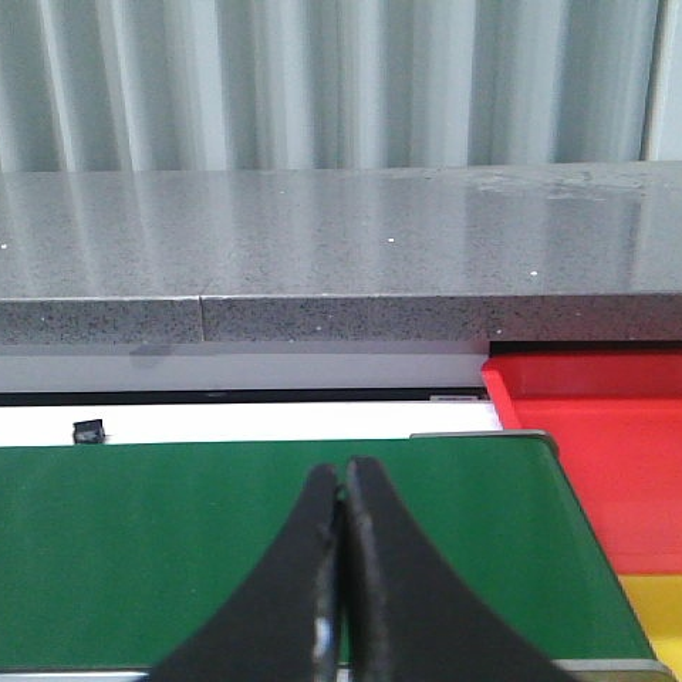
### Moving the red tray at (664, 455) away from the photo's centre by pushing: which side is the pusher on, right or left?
left

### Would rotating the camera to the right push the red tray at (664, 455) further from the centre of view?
no

